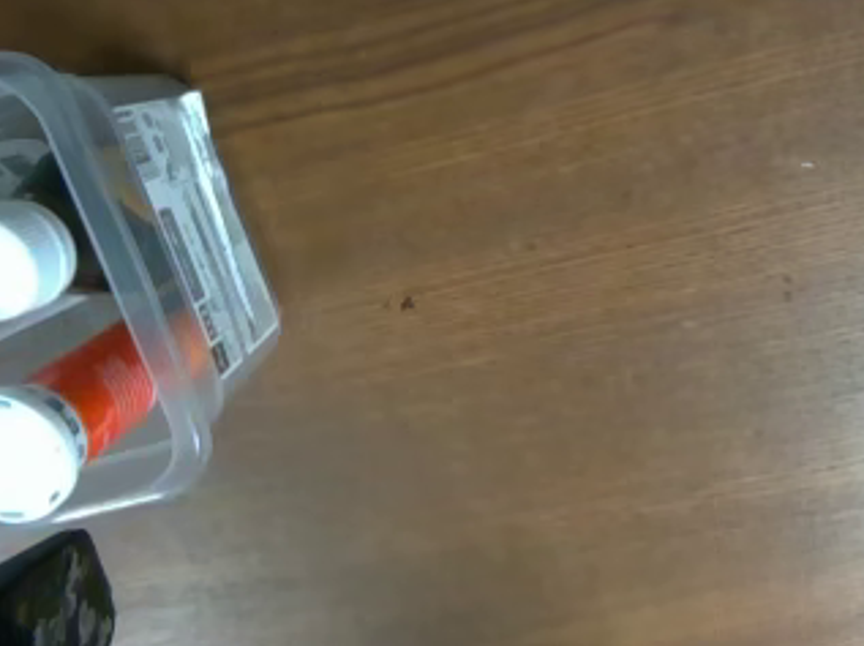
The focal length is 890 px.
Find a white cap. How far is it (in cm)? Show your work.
Location: (4, 254)
Edge pixels: (2, 203), (2, 320)
Size in pixels = 320 − 203 = 117 px
Physical size ≈ 3.0 cm
Depth = focal length × physical size / size in pixels = 890 × 3.0 / 117 = 22.8 cm
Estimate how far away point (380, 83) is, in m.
0.318
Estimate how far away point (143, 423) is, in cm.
26.0
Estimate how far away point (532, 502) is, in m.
0.357
